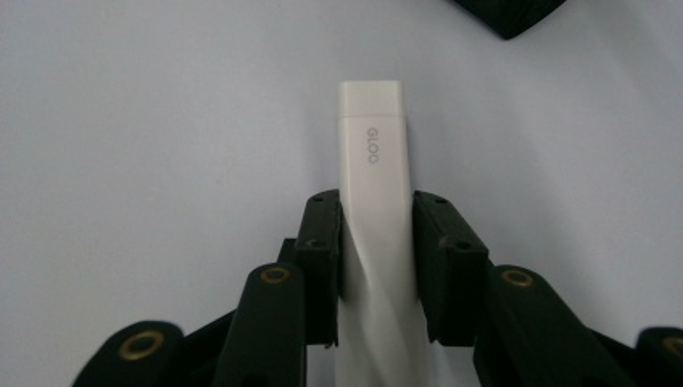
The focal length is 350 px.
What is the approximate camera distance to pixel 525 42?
0.424ft

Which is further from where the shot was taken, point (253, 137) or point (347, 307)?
point (253, 137)

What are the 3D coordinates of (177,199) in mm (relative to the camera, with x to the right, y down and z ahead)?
(-53, 2, 114)

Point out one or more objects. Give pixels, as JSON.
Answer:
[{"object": "white stick", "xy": [372, 184]}]

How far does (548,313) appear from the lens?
0.057 m

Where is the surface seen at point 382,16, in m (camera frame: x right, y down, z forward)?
(0.016, -0.066, 0.130)

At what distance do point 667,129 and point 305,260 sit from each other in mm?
138

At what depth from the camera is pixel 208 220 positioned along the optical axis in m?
0.113

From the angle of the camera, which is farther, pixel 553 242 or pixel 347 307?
pixel 553 242

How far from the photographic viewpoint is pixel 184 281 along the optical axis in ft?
0.356

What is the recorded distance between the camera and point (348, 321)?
0.273 ft

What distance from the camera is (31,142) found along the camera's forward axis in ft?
0.382

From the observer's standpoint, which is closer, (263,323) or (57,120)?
(263,323)

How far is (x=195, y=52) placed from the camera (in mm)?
125

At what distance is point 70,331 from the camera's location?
0.343 feet

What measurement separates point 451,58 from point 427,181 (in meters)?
0.047

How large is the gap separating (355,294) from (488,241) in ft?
0.178

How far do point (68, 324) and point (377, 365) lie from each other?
94 millimetres
